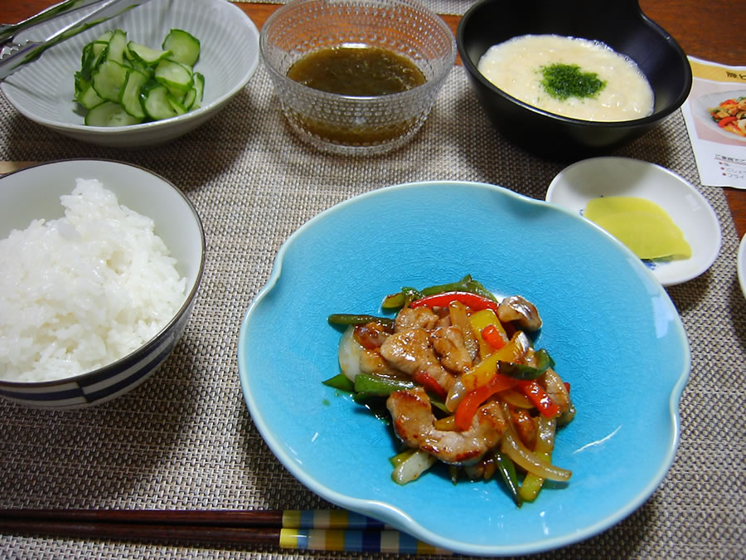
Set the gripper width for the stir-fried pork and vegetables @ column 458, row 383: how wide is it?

Somewhere near 12.6 cm.

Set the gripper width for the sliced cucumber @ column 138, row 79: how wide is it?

Somewhere near 7.5 cm.

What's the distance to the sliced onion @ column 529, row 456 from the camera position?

That's 29.6 cm.

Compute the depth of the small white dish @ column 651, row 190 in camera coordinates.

Roughly 42.3 cm from the viewpoint.

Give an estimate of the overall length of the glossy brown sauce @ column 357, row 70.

around 8.7 cm

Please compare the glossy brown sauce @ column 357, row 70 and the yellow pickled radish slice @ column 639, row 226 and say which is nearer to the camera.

The yellow pickled radish slice.

